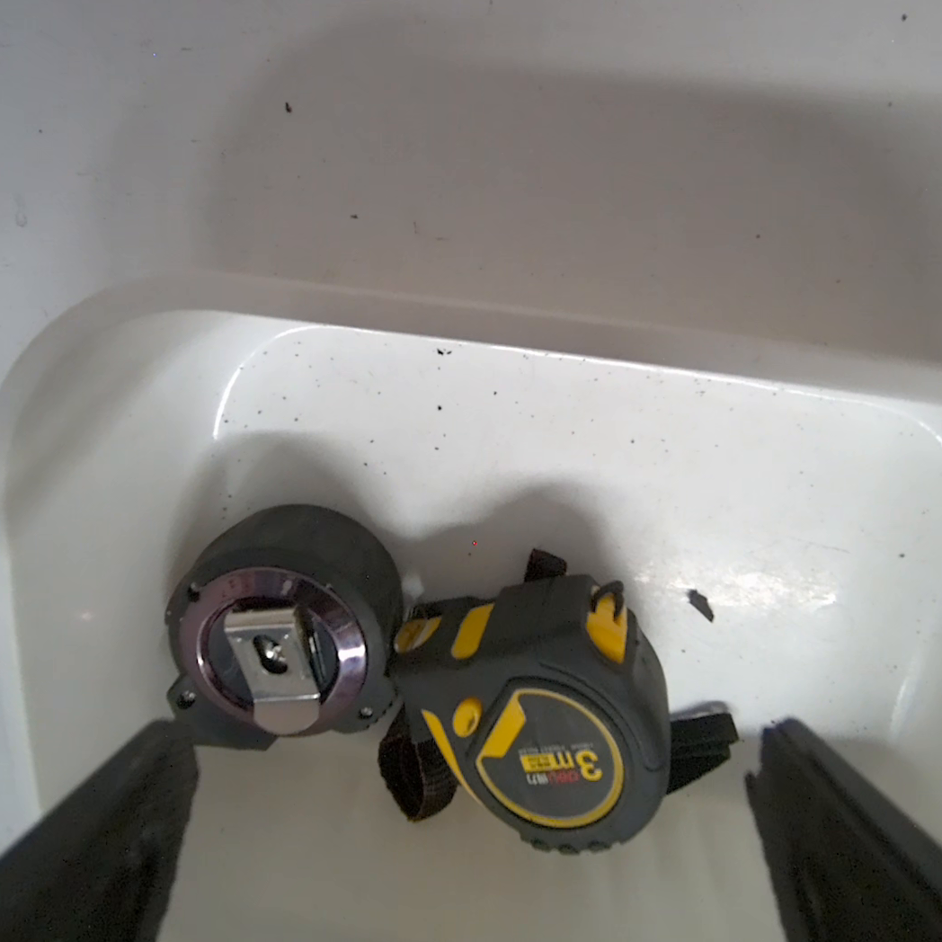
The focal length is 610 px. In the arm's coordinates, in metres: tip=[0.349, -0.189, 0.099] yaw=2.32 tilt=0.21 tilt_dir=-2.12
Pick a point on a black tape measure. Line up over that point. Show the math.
Black tape measure: pixel (528, 673)
Where the gripper would land: (491, 510)
Error right in the picture ≈ 0.011 m
Error up in the picture ≈ -0.019 m
Picture right, in the arm's axes = (cos(yaw), sin(yaw)) = (cos(2.32), sin(2.32)) = (-0.681, 0.732)
Picture up, in the arm's axes = (-sin(yaw), cos(yaw)) = (-0.732, -0.681)
Move = error right · picture right + error up · picture up = 0.011 · (-0.681, 0.732) + (-0.019) · (-0.732, -0.681) = (0.006, 0.021) m
New position = tip + move = (0.349, -0.189) + (0.006, 0.021) = (0.355, -0.168) m
Distance to move = √(0.006² + 0.021²) = 0.022 m
Lined up before the move (within 0.02 m)? 0.022 ≥ 0.02, so no
